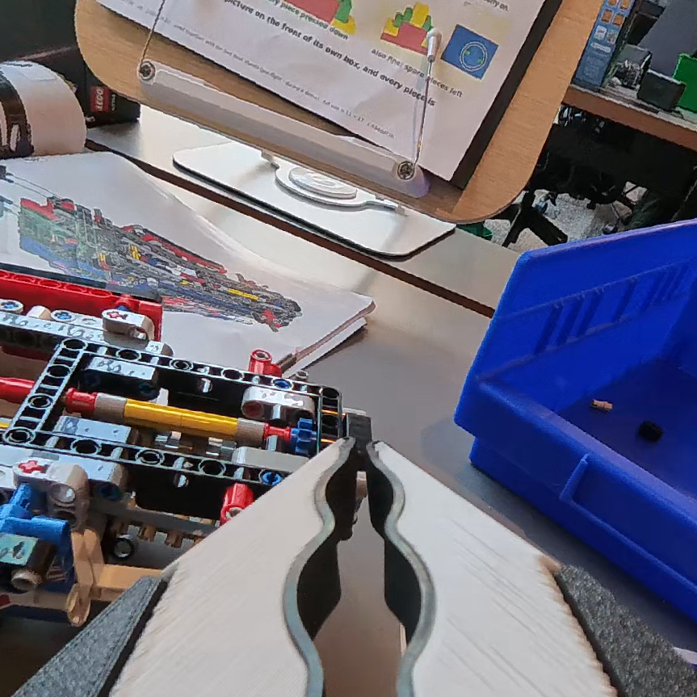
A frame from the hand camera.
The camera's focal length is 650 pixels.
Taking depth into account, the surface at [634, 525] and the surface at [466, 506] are 17.7 centimeters apart.
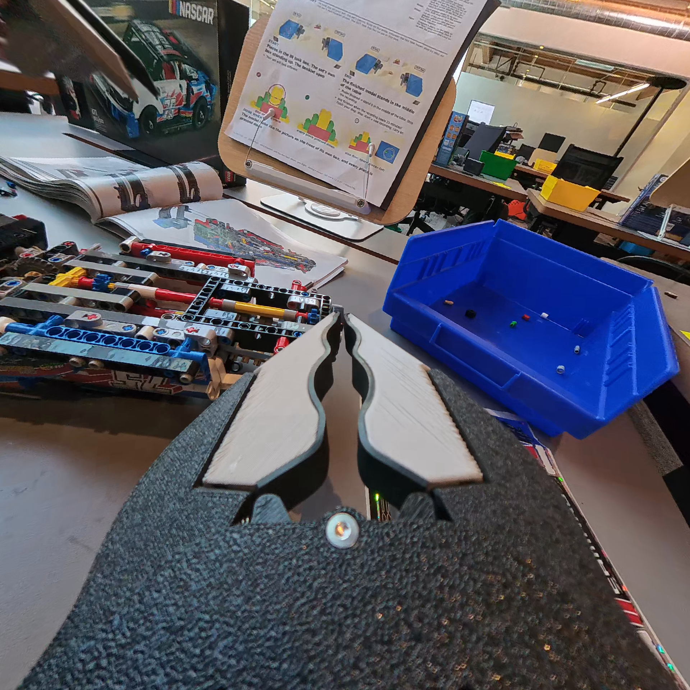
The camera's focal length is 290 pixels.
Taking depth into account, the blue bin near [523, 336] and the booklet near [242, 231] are 41.7 centimeters apart.
